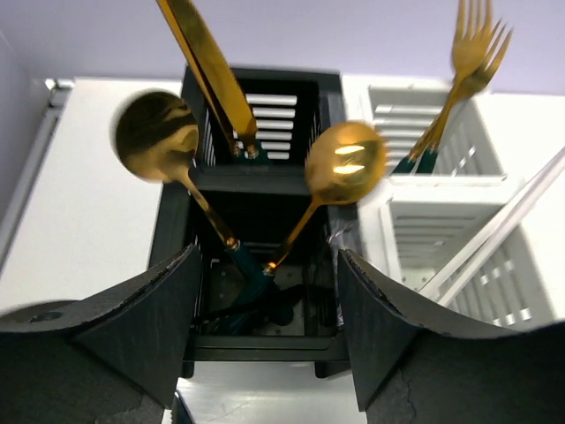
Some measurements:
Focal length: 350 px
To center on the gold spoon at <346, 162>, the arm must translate right.
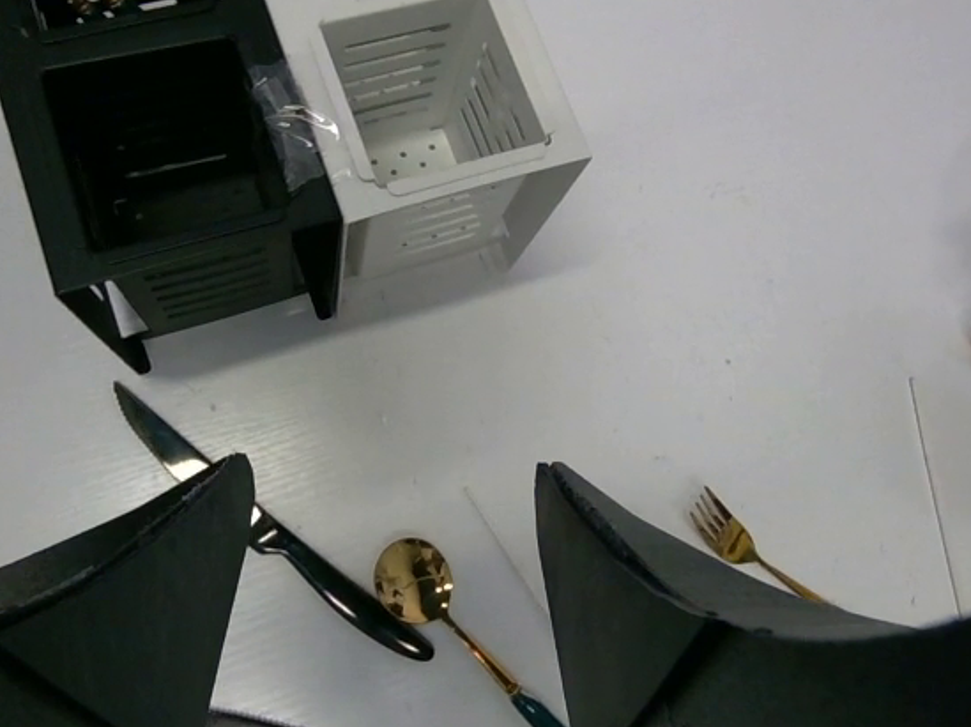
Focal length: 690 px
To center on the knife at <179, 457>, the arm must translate left.
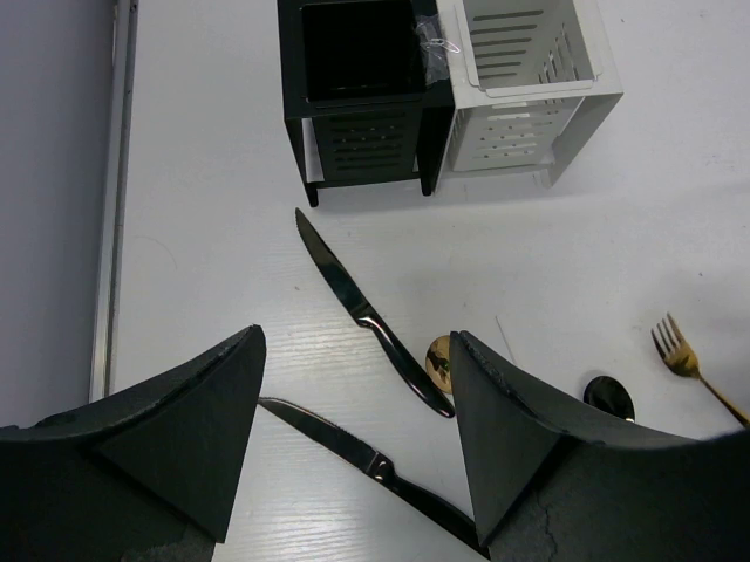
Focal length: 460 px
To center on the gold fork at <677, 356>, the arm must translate right.
